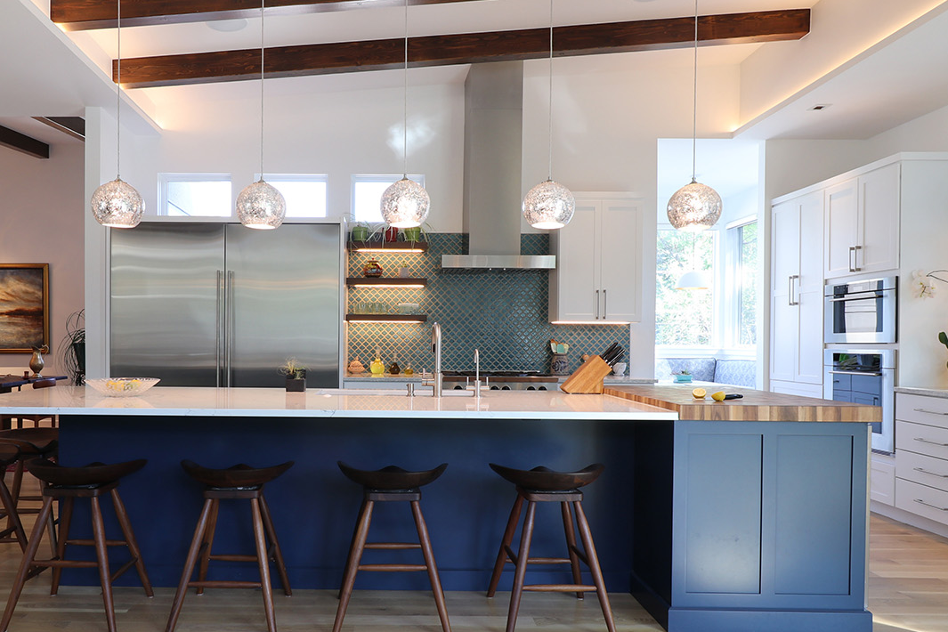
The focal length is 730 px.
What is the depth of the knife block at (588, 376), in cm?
398.8
